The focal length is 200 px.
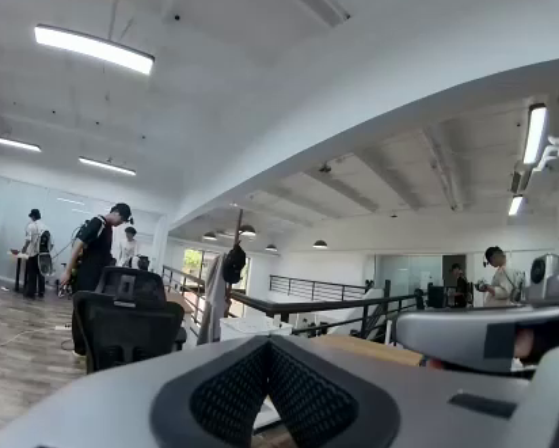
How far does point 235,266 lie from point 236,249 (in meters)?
0.134

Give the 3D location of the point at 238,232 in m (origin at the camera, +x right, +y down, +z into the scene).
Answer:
(-0.319, 0.067, 1.547)

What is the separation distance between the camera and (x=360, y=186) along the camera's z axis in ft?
16.235

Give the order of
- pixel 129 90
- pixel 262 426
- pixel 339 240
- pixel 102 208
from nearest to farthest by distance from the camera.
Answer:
1. pixel 262 426
2. pixel 129 90
3. pixel 102 208
4. pixel 339 240

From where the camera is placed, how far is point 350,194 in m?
5.208

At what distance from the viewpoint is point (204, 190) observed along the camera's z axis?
3144 mm

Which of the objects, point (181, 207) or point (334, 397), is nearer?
point (334, 397)

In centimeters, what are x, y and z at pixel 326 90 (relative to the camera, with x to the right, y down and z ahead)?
(37.7, -105.5, 145.4)

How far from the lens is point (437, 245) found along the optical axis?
495.5 centimetres

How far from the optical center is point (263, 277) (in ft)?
22.261

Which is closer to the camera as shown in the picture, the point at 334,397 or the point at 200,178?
the point at 334,397

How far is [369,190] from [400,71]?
440.7cm

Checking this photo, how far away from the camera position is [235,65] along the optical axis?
2157 millimetres

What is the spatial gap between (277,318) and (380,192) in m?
4.676

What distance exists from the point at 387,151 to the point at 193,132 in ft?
11.639

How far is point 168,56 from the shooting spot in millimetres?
1925

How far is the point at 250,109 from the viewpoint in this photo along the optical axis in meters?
2.458

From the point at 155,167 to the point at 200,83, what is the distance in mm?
2987

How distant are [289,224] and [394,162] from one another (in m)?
4.240

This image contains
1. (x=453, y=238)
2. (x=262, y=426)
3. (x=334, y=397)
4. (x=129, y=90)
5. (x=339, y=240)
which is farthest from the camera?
(x=339, y=240)

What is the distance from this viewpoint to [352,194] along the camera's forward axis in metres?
5.233

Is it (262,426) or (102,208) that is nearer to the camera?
(262,426)

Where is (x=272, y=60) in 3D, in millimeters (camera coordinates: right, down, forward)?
(-61, -1944, 2079)
